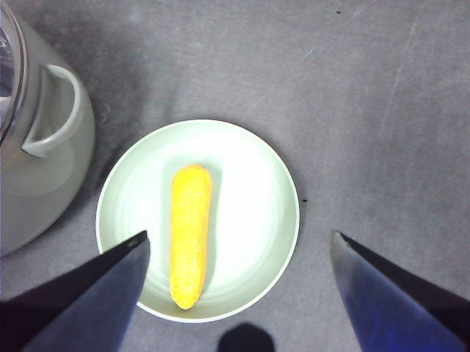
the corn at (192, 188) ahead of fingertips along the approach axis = 176 millimetres
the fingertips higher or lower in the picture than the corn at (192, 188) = Lower
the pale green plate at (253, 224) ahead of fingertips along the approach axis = 187 millimetres
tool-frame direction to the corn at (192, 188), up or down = Down
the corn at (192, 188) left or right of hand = Left
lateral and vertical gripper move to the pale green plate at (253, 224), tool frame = Right 14 millimetres / down 100 millimetres
